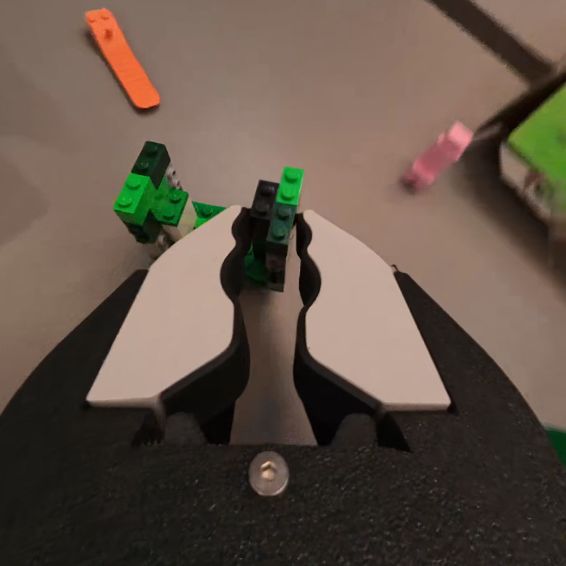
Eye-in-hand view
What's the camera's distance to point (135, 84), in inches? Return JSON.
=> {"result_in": 7.3}
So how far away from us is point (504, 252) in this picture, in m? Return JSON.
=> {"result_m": 0.230}
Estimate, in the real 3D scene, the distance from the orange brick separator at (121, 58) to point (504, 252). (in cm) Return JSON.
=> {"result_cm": 27.4}
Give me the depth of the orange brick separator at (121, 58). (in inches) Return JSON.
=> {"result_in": 7.4}
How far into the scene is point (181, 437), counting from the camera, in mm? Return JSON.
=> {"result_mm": 60}
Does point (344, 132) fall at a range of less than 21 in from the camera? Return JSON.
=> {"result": true}
